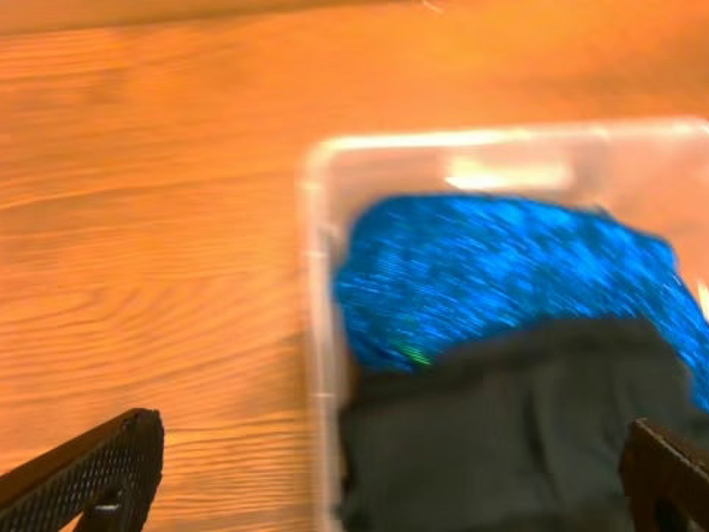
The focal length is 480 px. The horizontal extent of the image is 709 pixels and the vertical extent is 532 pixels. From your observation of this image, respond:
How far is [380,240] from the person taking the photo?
0.303 m

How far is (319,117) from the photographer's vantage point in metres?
0.450

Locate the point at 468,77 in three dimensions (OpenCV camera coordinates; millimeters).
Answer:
(111, -182, 455)

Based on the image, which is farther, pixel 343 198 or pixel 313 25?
pixel 313 25

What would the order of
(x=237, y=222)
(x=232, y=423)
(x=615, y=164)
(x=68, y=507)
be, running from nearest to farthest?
1. (x=68, y=507)
2. (x=615, y=164)
3. (x=232, y=423)
4. (x=237, y=222)

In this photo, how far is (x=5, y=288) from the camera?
16.80 inches

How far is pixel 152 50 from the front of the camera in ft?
1.533

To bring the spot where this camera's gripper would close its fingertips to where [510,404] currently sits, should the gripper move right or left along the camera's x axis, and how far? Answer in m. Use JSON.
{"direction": "right", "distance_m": 0.076}

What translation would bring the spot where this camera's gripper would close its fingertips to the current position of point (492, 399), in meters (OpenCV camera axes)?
(0.067, 0.037, 0.154)

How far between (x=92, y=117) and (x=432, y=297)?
14.43 inches

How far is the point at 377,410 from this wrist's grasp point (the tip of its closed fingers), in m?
0.161

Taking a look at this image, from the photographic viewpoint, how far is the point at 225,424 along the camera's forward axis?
0.400 metres

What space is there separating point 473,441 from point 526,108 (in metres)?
0.331

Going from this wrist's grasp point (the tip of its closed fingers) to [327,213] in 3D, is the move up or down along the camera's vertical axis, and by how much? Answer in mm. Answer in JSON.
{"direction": "up", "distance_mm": 66}

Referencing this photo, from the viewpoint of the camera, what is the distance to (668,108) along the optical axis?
44.4 centimetres

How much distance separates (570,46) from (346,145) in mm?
305

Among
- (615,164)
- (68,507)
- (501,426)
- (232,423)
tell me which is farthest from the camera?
(232,423)

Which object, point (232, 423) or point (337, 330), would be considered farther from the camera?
point (232, 423)

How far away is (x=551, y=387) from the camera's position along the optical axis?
0.245 m

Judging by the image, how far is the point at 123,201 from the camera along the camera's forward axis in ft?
1.440

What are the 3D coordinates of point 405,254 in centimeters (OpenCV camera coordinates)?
(3.2, -0.7, 29.7)

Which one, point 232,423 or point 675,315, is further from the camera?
point 232,423

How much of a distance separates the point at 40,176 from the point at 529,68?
1.521 ft

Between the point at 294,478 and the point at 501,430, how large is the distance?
8.19 inches

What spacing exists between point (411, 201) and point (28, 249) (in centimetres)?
34.0

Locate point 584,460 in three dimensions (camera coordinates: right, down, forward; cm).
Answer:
(12.0, 10.2, 24.1)

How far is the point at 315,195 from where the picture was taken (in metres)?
0.293
